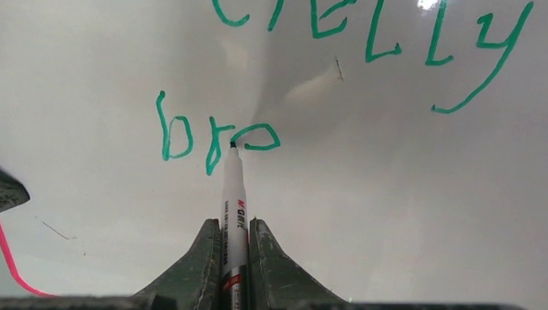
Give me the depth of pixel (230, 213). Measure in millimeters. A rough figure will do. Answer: Estimated at 135 millimeters.
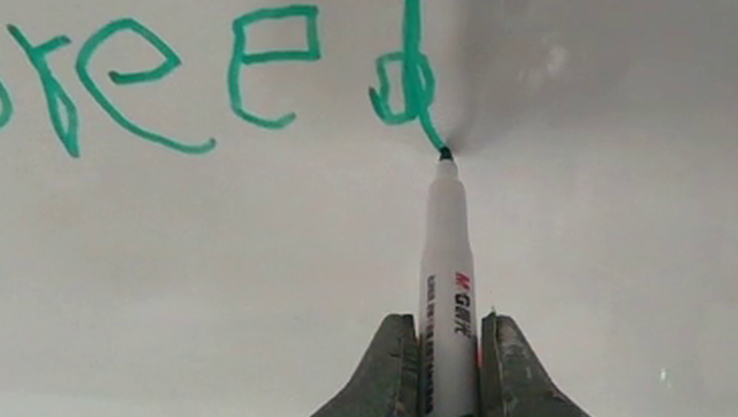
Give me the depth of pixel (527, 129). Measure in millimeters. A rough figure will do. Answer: Estimated at 187 millimeters.
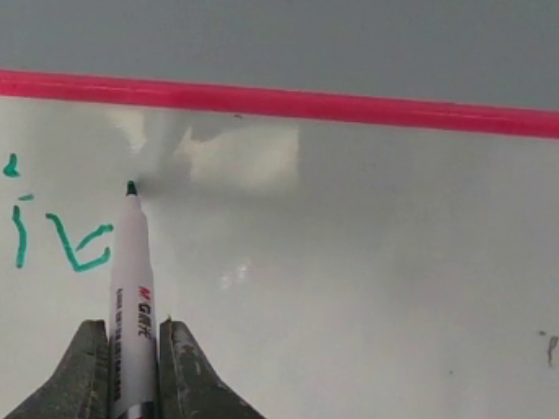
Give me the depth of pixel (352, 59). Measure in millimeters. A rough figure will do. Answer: Estimated at 451 millimeters.
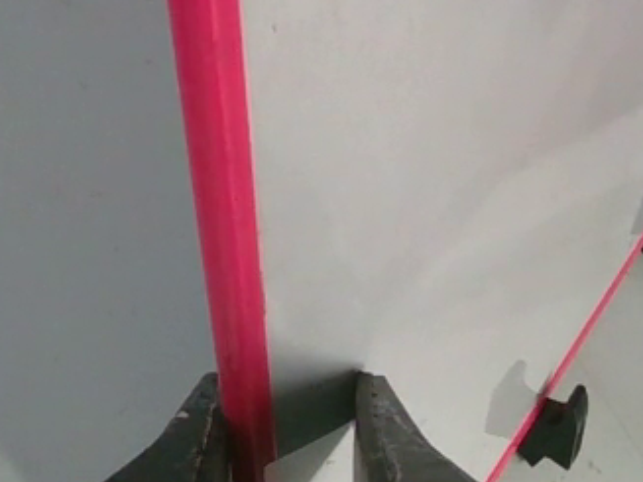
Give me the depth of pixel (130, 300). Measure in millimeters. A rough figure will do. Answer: Estimated at 247 millimeters.
